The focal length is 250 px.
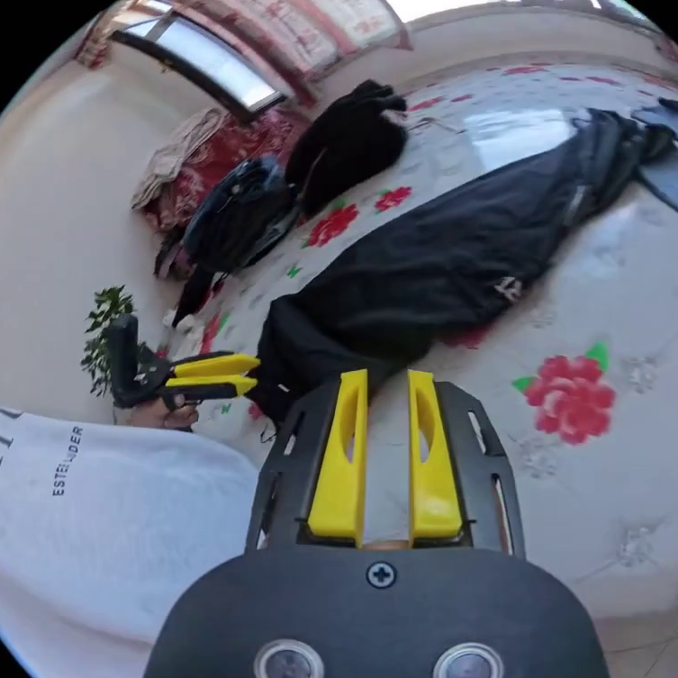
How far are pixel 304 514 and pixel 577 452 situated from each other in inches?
9.15

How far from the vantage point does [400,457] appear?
239mm

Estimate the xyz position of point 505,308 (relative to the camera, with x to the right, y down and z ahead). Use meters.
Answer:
(0.182, -0.040, 0.242)

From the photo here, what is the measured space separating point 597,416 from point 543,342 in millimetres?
92

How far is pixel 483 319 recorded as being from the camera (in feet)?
0.80

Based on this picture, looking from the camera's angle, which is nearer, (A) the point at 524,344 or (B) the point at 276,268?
(A) the point at 524,344

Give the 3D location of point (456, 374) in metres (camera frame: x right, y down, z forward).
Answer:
(0.126, 0.036, 0.251)

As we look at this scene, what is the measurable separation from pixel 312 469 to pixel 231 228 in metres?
0.89

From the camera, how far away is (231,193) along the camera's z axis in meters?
0.69

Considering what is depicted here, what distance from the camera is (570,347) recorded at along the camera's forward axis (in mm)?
183

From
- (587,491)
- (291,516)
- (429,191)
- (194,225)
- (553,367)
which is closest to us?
(291,516)

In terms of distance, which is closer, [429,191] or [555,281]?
[555,281]

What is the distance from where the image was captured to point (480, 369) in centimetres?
23.5

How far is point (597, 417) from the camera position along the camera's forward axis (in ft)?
0.46

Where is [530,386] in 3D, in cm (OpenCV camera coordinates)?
(18.3, 4.0, 19.4)

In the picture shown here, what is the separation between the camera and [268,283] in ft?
2.36

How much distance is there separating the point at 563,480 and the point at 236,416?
0.56 m

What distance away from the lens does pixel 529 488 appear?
0.493ft

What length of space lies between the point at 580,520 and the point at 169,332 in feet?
6.13

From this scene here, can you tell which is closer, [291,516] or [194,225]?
[291,516]

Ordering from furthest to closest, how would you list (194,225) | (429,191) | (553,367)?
(194,225)
(429,191)
(553,367)

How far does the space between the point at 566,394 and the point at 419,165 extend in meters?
0.62

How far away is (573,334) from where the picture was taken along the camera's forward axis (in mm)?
186
